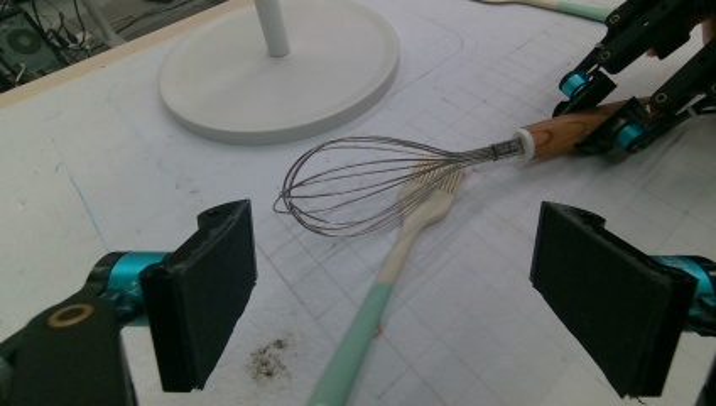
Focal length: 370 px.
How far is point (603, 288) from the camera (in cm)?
7.6
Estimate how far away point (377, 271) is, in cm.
20.0
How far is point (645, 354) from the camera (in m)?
0.065
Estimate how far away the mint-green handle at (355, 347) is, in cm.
17.8
